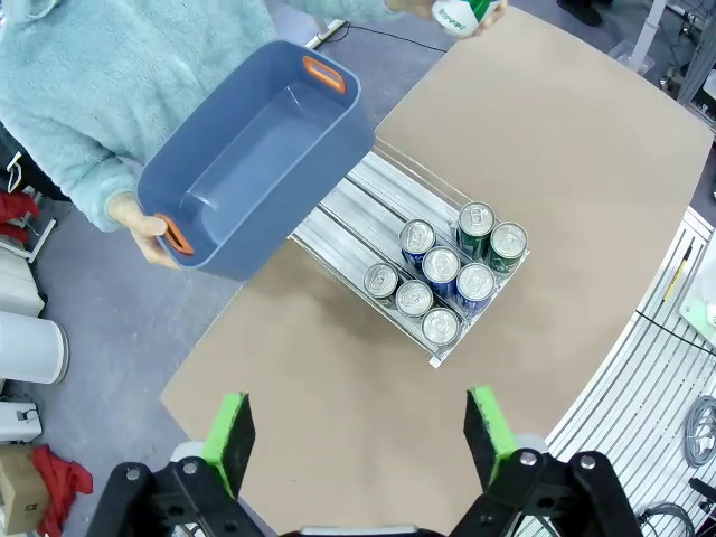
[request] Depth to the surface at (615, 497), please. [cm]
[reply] 7.3cm
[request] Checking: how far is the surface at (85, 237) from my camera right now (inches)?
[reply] 82.1in
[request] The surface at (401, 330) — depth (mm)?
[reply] 668mm
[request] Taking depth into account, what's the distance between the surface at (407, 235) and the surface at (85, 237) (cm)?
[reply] 233.9cm
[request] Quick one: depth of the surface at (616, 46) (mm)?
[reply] 1528mm
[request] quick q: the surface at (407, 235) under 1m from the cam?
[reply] Yes
